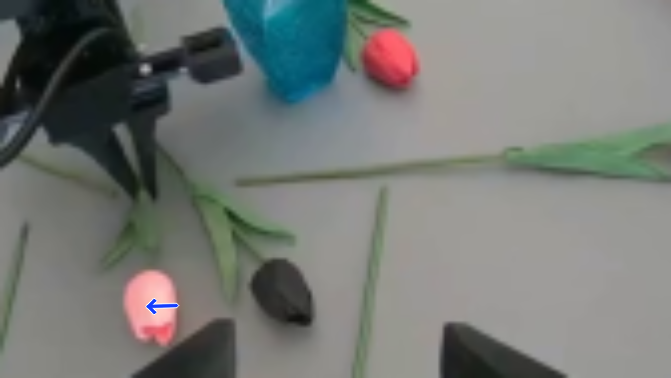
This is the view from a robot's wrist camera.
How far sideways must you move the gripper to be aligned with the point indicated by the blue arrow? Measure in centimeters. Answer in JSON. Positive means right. {"right_cm": -10}
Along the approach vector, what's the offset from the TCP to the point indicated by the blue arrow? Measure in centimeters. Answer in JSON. {"result_cm": 21}
